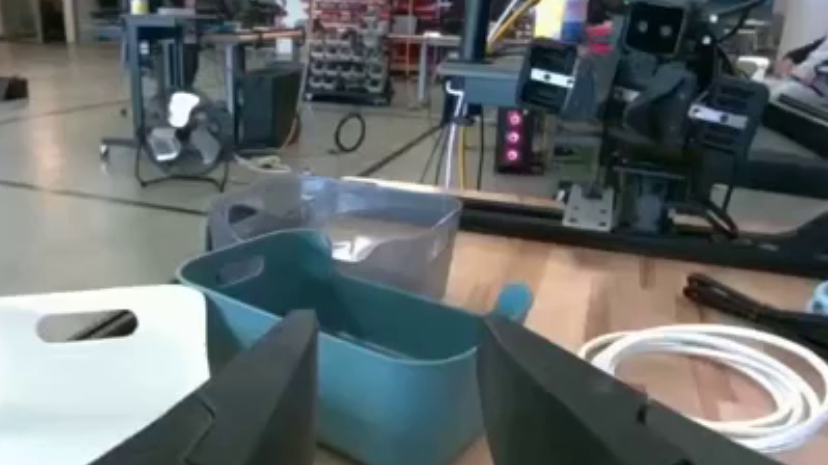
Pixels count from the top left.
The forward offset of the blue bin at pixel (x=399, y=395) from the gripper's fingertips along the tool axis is 204 mm.
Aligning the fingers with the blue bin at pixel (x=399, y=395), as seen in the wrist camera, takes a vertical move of 149 mm down.
